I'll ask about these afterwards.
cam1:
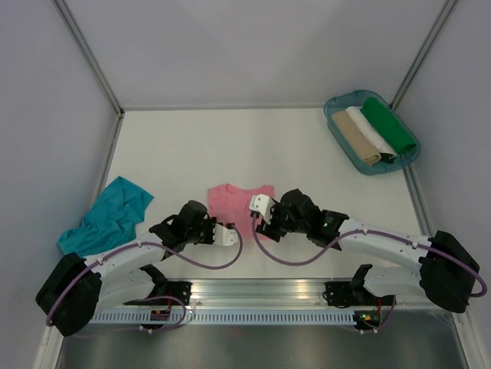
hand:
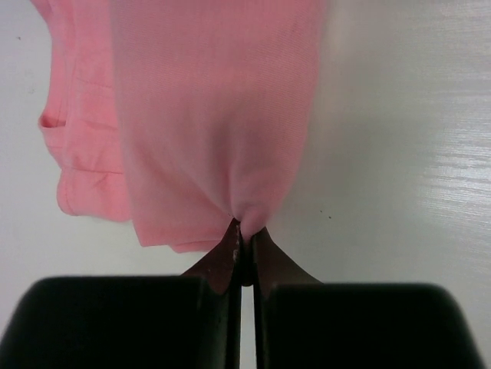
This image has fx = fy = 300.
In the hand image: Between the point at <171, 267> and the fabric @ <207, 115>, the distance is 12.5 centimeters.
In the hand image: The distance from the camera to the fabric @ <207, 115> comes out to 13.0 centimeters.
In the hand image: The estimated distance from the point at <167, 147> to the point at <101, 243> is 14.3 centimeters.
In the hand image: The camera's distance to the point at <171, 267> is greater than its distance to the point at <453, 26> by 10.7 centimeters.
